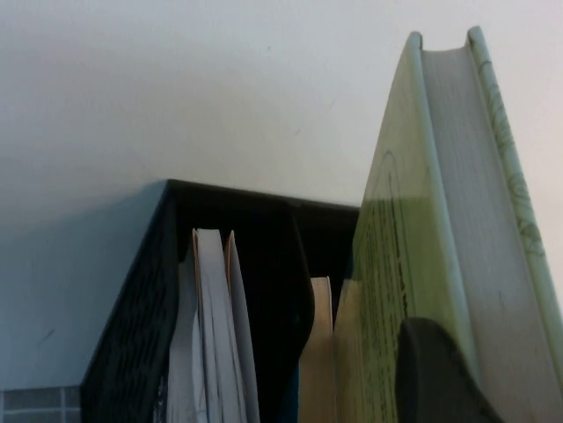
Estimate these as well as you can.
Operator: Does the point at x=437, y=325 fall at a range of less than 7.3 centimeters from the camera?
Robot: no
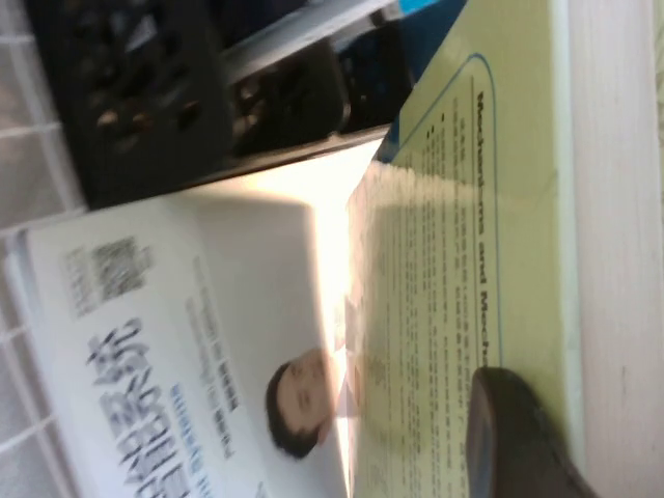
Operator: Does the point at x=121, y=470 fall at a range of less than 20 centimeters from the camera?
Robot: no
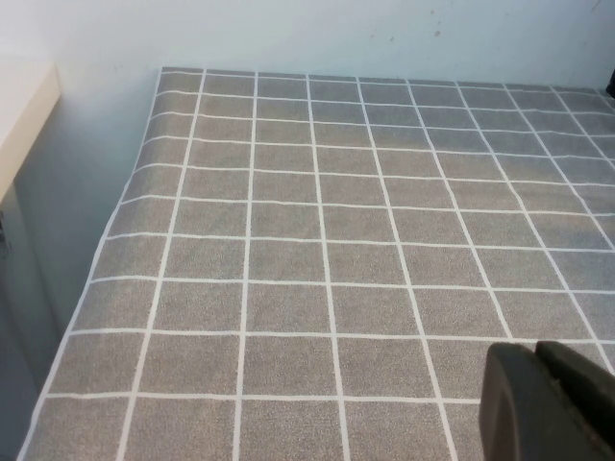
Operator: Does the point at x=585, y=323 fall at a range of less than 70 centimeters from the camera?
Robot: yes
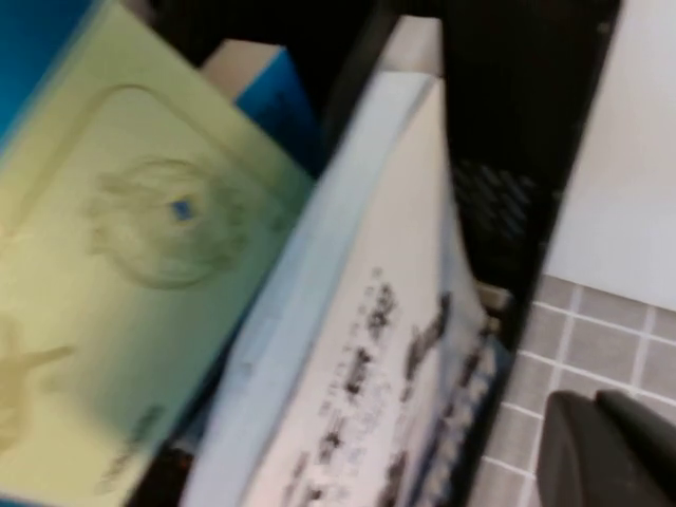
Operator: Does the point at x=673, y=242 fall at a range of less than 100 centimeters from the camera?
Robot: yes
